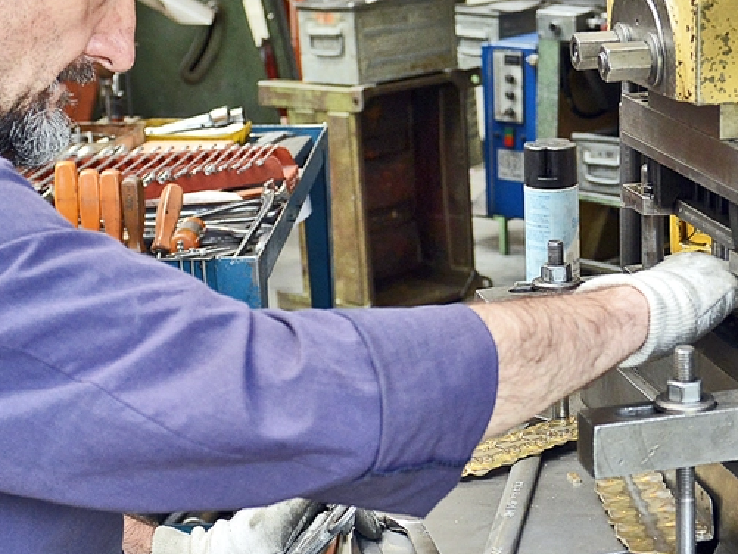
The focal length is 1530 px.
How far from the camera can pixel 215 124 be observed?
9.42 feet

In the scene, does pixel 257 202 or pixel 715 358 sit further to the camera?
pixel 257 202

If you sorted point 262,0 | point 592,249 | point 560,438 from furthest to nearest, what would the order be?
1. point 262,0
2. point 592,249
3. point 560,438

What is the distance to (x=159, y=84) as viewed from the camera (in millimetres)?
4881

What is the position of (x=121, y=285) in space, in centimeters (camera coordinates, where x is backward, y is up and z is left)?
(-90, 0, 14)

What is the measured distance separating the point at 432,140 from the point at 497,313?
2.97 metres

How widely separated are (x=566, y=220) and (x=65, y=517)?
0.57 metres

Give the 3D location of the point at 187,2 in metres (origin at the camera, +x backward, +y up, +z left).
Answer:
(-4.20, 0.74, 0.48)

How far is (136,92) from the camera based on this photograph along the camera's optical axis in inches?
194

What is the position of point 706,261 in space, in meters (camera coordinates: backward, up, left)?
(-1.09, 0.01, -0.24)

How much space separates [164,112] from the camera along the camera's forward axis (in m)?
4.89

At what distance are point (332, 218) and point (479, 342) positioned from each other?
2.58 m

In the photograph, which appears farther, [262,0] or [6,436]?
[262,0]

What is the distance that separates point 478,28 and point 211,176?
69.9 inches

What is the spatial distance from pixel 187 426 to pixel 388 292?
118 inches

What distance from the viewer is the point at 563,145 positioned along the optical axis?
1426 mm

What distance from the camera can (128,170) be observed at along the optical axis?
249cm

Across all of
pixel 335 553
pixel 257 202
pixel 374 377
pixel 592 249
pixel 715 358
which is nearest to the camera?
pixel 374 377

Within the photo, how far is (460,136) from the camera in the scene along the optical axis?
387 centimetres

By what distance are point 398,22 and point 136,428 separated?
2.80 meters

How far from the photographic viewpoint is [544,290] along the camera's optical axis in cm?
127

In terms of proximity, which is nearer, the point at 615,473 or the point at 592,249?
the point at 615,473

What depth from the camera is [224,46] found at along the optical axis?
4.73m
